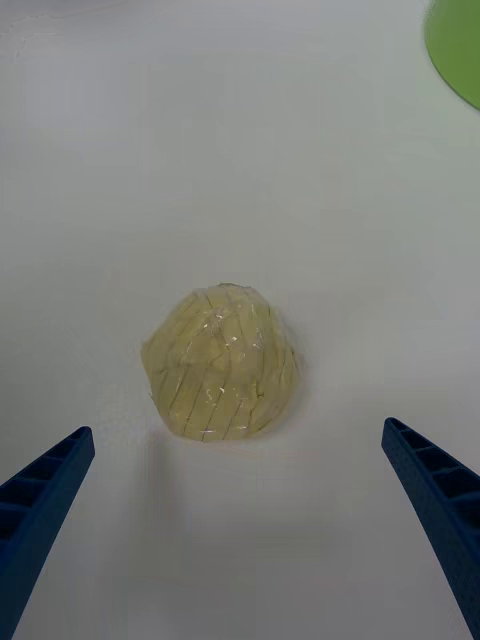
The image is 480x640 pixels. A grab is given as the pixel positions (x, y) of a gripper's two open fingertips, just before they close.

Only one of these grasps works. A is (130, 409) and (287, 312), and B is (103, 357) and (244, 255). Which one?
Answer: A

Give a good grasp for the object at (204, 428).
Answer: [[118, 384], [316, 349]]

